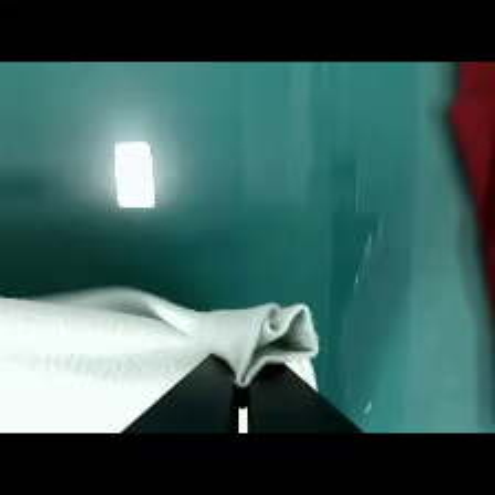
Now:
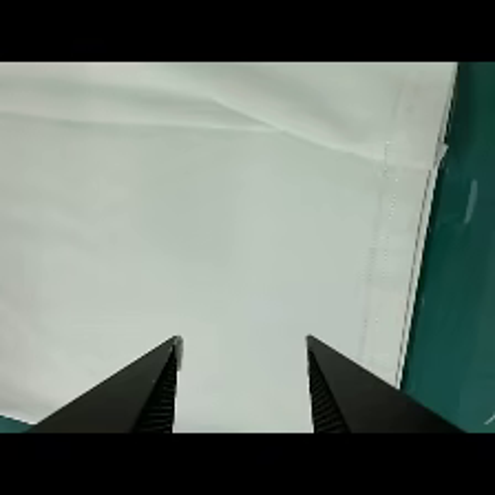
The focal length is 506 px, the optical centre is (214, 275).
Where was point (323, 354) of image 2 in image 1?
on the gripper
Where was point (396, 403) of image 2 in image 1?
on the gripper
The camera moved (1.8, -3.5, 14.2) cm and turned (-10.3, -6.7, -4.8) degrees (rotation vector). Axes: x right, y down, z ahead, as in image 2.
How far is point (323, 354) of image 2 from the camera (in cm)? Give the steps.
Match in image 1: it moves with the camera, so can't triangulate
Estimated depth ≈ 14.7 cm
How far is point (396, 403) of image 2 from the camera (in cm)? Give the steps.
Match in image 1: it moves with the camera, so can't triangulate
Estimated depth ≈ 11.4 cm
